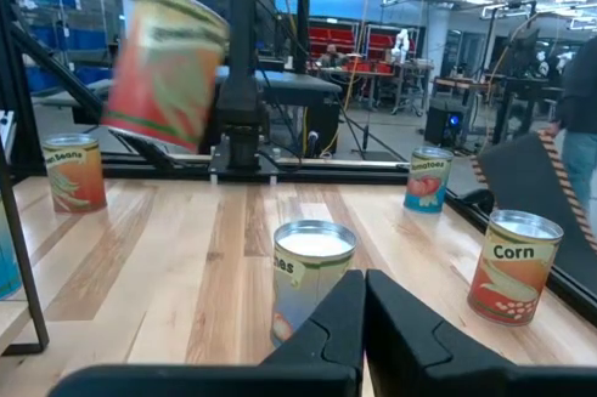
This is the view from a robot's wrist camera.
Prompt: How long is the orange-labelled can at pixel (72, 153) from one end to the other? Report lengths in millimetres. Number only.
Response: 106

Prompt: For this image, determine the depth of the mid-table can at pixel (432, 158). Report lengths in millimetres. Number only.
Response: 632

